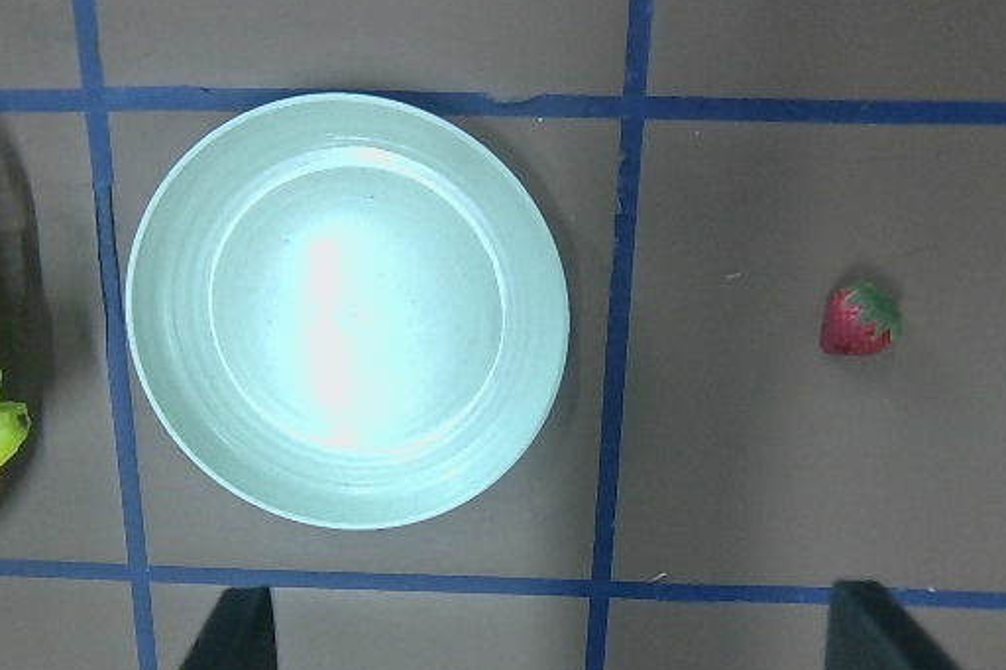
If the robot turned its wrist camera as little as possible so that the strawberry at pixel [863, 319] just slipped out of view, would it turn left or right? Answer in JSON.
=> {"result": "left"}
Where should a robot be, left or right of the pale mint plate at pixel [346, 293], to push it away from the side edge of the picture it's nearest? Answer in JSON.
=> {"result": "left"}
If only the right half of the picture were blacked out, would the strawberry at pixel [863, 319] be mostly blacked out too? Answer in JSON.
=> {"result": "yes"}
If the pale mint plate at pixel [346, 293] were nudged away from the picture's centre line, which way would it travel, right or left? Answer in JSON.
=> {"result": "left"}
